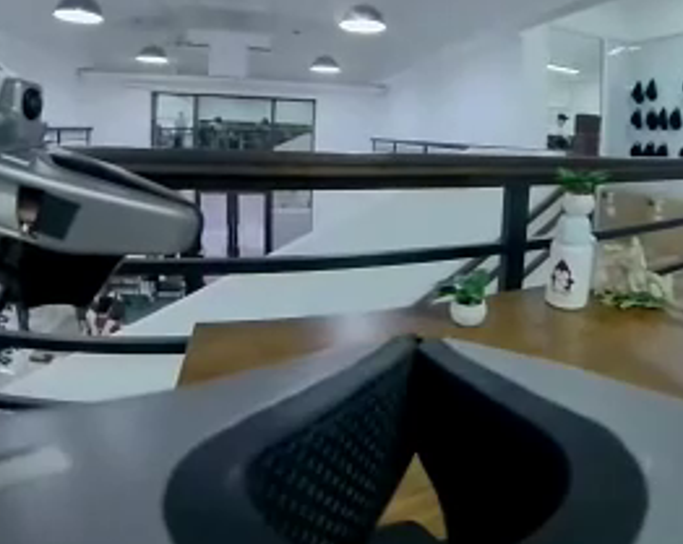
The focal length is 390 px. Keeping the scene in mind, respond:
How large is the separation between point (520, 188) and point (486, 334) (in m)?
0.436

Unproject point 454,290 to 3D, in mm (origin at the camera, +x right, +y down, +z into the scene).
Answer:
(193, 37, 678)

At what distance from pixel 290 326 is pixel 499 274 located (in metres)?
0.558

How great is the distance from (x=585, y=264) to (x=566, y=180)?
165 mm

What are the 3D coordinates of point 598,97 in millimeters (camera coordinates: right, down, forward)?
(2669, -1704, 3258)

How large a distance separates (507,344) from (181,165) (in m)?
0.652

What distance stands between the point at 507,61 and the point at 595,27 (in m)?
1.053

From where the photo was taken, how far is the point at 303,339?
2.195 ft

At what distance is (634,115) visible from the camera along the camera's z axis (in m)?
3.213

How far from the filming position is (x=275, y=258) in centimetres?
85.5

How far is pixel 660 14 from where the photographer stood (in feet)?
8.104

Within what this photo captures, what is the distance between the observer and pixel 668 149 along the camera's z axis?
295.1 centimetres

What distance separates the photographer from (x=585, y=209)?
64.2 cm

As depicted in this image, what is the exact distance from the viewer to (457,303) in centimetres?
67.2

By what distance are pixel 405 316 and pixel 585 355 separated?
0.314m

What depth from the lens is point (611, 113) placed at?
10.739ft

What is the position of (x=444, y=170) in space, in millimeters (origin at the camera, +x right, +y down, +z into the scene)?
(221, -215, 815)

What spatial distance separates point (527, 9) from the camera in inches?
93.91
